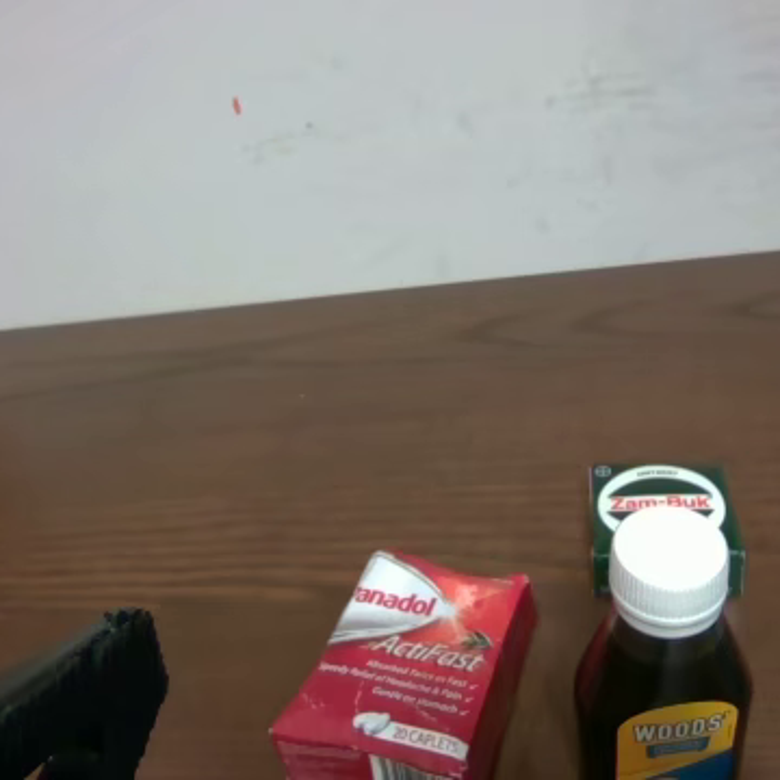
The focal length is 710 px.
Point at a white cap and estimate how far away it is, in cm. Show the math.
Pixel: (668, 573)
Opposite edges: (668, 508), (668, 638)
Span in pixels = 638 - 508 = 130 px
True span ≈ 3.4 cm
Distance = focal length × true span / span in pixels = 710 × 3.4 / 130 = 18.6 cm
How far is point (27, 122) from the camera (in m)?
0.553
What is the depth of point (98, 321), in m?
0.650
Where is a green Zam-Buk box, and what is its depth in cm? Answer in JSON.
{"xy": [629, 488], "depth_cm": 32.8}
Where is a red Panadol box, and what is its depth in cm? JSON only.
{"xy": [397, 713], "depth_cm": 23.5}
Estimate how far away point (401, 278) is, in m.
0.616
